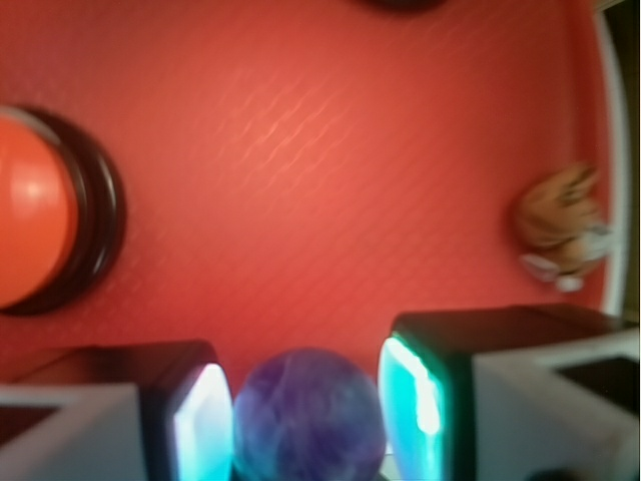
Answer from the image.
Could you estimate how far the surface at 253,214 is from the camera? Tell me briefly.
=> Along the camera's viewing axis, the surface at 253,214 is 0.155 meters out.
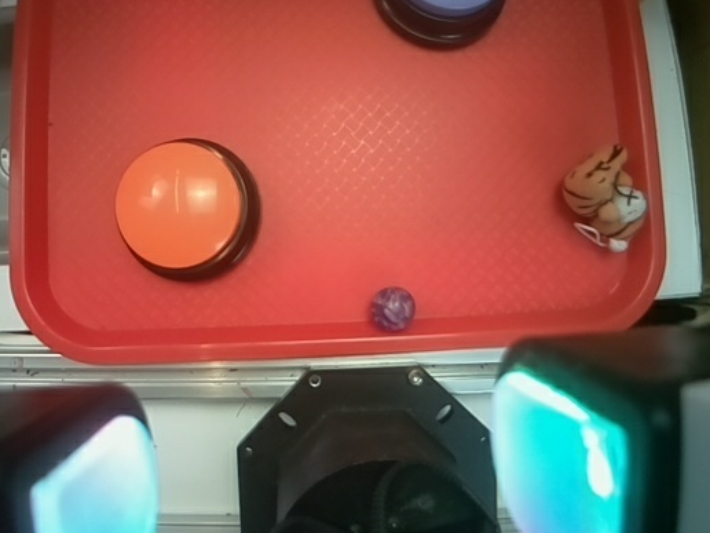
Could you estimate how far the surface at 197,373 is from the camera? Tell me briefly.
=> Along the camera's viewing axis, the surface at 197,373 is 0.282 meters out.
